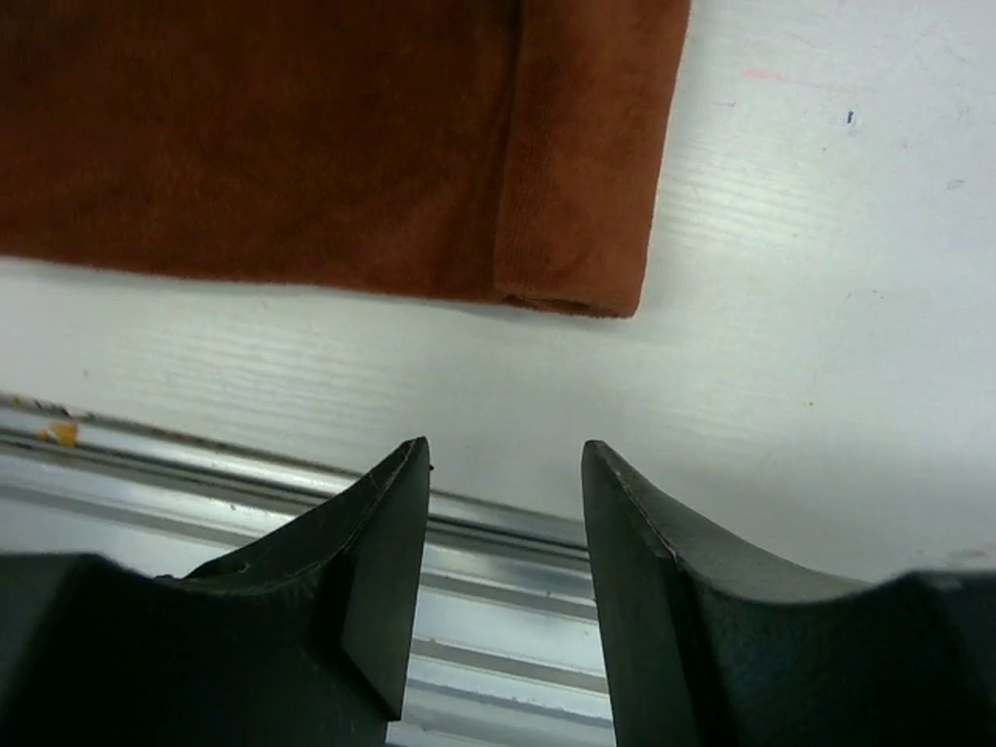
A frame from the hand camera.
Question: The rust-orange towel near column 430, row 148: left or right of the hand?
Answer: Left.

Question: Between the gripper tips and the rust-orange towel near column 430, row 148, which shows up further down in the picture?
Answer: The gripper tips.

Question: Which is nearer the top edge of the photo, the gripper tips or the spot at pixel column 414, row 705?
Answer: The gripper tips.

